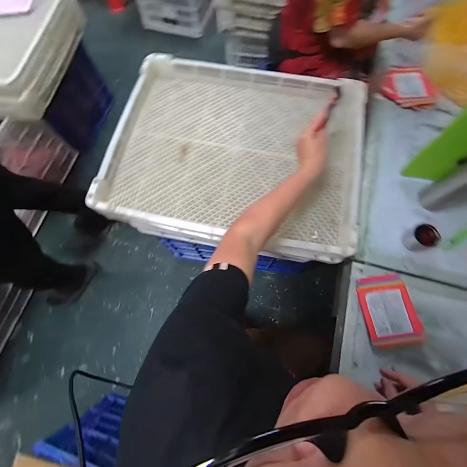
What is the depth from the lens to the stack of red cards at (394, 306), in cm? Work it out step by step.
Opposite edges: (379, 275), (400, 346)
True size across the line of sight ≈ 17.0 cm
Apparent size = √((400 - 379)² + (346 - 275)²) = 74 px
Focal length ≈ 230 px
Depth = focal length × true size / apparent size = 230 × 17.0 / 74 = 52.8 cm
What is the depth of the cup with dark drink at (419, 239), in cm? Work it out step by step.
Opposite edges: (402, 237), (441, 237)
True size across the line of sight ≈ 9.8 cm
Apparent size = 441 - 402 = 39 px
Depth = focal length × true size / apparent size = 230 × 9.8 / 39 = 57.8 cm
